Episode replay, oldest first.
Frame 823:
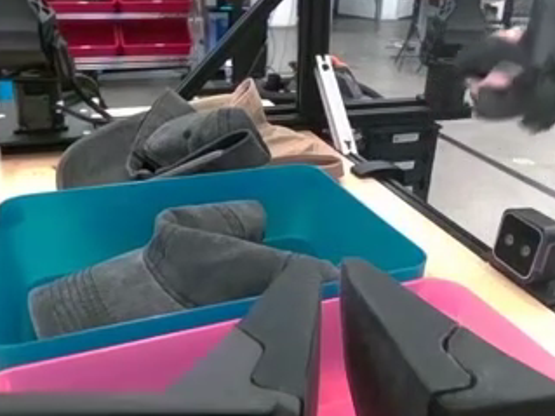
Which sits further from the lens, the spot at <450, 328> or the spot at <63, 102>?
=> the spot at <63, 102>
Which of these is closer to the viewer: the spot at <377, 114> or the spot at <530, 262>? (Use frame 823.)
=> the spot at <530, 262>
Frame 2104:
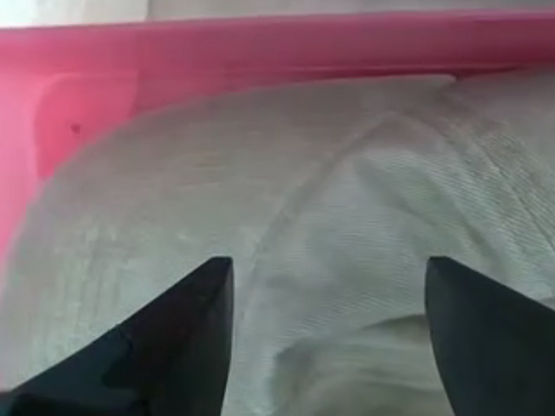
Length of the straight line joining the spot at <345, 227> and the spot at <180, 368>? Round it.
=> 3in
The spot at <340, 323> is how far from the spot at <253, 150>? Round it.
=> 2in
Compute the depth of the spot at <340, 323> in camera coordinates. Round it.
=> 6in
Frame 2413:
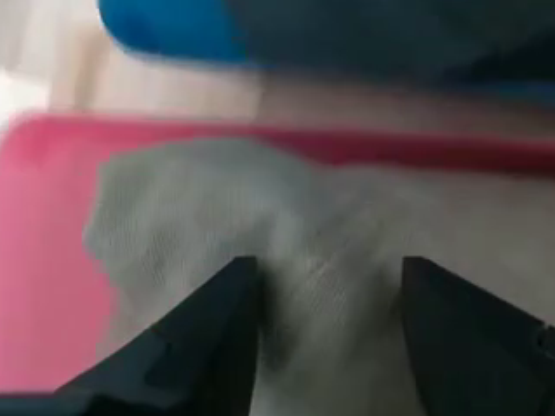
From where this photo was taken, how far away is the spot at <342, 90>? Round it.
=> 8in
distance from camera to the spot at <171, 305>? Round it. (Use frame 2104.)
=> 3in
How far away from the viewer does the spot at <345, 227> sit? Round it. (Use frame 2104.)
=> 5in
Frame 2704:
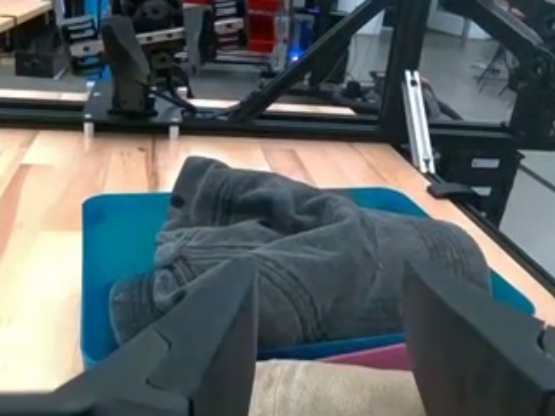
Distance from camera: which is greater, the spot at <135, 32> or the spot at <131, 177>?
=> the spot at <131, 177>
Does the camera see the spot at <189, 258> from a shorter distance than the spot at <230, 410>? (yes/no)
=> no
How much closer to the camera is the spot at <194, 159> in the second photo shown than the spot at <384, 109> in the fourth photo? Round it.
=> 27in
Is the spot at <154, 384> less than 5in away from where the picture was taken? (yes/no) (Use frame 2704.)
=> yes
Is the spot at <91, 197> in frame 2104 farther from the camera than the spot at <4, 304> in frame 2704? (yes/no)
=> no
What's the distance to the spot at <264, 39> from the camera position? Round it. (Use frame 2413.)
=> 5in
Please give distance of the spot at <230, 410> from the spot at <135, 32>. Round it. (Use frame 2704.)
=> 21in
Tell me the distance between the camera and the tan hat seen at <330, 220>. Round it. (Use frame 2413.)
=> 5in
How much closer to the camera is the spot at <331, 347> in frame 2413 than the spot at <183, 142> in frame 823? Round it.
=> 16in
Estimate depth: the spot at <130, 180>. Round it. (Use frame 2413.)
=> 6in
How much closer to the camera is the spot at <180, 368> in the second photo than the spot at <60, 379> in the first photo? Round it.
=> 7in
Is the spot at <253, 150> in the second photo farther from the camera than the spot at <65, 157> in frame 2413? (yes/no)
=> no
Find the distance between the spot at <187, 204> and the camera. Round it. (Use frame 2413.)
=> 5in
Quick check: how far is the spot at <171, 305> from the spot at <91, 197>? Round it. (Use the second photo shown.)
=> 3in
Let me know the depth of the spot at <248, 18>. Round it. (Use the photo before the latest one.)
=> 5in
